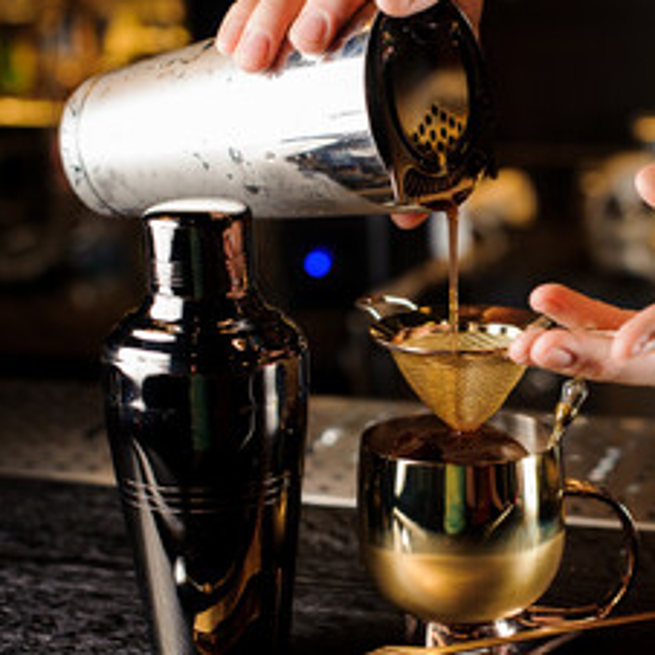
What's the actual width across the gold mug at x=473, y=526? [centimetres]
11.0 centimetres

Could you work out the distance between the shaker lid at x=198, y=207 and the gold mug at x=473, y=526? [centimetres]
19.9 centimetres

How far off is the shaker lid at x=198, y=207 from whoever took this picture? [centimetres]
103.6 centimetres

